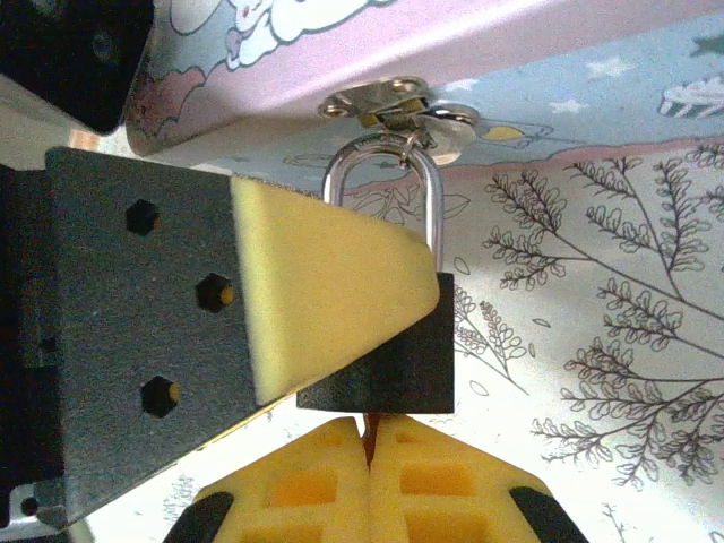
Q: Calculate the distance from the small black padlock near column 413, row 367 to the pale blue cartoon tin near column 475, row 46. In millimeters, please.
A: 57 mm
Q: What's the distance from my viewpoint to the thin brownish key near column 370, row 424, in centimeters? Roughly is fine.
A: 8 cm
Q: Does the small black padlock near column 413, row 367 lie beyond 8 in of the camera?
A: No
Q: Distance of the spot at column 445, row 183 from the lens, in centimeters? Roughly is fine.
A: 14 cm
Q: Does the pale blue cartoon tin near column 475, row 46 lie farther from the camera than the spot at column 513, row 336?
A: No
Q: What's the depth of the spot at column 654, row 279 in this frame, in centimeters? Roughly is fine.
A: 10 cm
